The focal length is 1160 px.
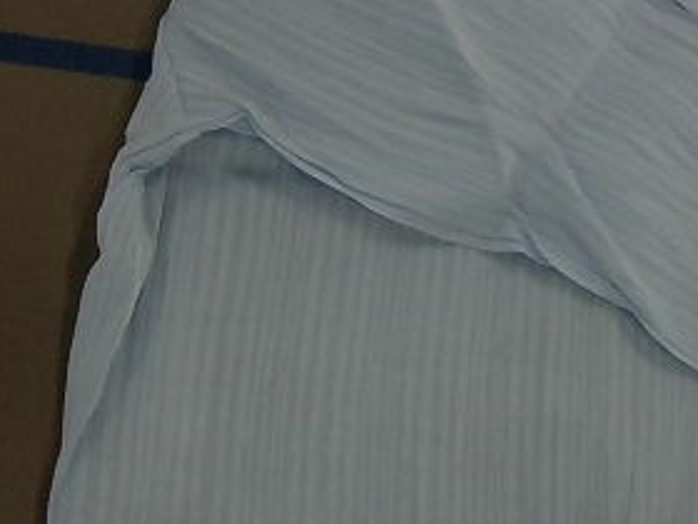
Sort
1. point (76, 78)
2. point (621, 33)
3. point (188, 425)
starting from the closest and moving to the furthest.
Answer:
point (188, 425) < point (76, 78) < point (621, 33)

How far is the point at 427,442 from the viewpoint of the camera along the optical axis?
35.3 centimetres

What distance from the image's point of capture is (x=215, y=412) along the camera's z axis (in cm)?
34.4

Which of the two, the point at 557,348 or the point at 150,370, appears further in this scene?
the point at 557,348

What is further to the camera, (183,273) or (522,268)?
(522,268)

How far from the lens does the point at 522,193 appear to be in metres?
0.38

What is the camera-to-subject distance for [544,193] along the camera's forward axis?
0.38 meters

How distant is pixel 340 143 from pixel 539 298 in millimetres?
81

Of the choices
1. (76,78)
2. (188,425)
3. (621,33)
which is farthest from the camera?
(621,33)

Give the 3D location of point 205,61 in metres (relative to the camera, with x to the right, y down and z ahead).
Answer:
(-0.045, -0.063, 0.370)

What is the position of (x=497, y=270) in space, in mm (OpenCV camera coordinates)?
(48, 3, 372)

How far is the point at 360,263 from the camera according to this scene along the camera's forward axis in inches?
14.31

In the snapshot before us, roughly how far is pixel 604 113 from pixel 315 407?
142mm

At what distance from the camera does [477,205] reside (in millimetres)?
374

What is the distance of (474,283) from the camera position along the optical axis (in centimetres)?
36.9

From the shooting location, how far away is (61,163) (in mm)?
355

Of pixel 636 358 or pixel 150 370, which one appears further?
pixel 636 358

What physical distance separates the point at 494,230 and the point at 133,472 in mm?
136

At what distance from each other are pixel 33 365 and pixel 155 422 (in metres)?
0.04

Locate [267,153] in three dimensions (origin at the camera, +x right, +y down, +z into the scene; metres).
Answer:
(-0.025, -0.034, 0.368)

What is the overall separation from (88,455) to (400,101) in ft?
0.49

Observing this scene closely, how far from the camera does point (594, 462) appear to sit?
1.179 ft
